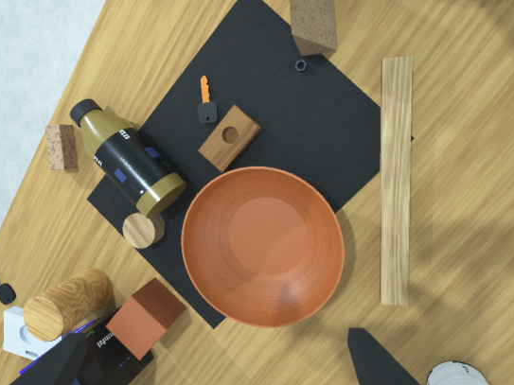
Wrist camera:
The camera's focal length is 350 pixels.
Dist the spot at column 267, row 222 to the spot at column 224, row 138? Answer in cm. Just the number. 9.6
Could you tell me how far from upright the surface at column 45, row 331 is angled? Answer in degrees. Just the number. 90
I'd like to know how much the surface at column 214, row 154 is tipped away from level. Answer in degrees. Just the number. 0
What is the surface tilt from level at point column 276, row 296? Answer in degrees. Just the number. 42
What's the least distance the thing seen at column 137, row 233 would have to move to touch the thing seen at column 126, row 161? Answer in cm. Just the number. 0.6
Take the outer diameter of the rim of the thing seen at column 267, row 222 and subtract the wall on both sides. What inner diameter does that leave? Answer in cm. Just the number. 14.8
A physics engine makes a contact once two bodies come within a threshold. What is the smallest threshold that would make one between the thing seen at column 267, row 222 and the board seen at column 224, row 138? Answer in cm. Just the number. 2.0
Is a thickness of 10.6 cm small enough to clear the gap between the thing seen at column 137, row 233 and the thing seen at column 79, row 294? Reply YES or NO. NO
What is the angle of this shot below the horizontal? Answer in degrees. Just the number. 74
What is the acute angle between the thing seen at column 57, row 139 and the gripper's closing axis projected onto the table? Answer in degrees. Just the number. 88
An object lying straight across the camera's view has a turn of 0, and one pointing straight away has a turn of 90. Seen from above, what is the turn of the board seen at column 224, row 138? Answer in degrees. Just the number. 49
